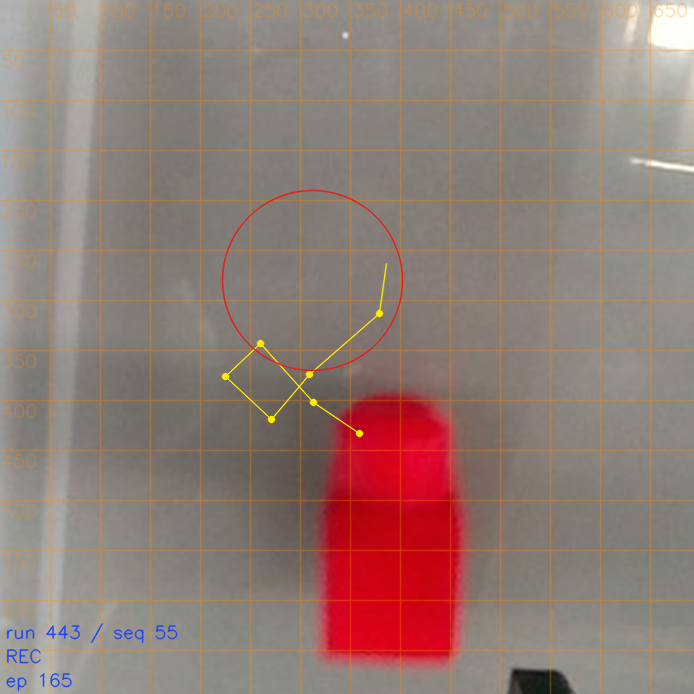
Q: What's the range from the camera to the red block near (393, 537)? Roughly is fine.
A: Approx. 23 cm
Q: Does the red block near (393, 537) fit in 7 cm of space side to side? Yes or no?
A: Yes
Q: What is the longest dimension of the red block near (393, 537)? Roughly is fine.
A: Approx. 6 cm
